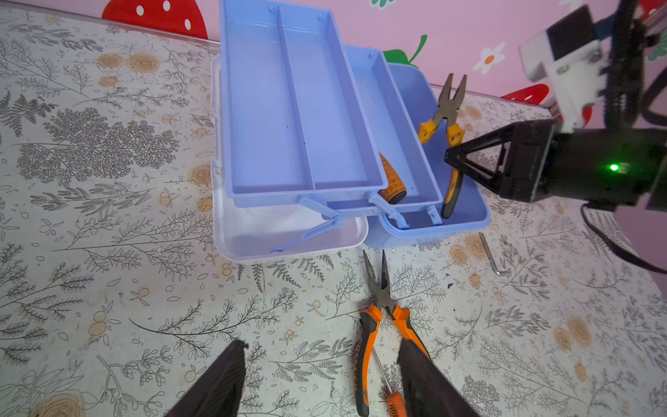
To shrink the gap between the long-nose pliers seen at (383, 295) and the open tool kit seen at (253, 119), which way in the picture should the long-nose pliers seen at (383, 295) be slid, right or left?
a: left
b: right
a
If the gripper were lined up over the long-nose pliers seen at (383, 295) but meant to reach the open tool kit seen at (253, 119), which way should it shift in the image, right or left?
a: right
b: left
b
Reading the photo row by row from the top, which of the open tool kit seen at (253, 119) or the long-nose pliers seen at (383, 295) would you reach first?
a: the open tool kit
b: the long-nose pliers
a
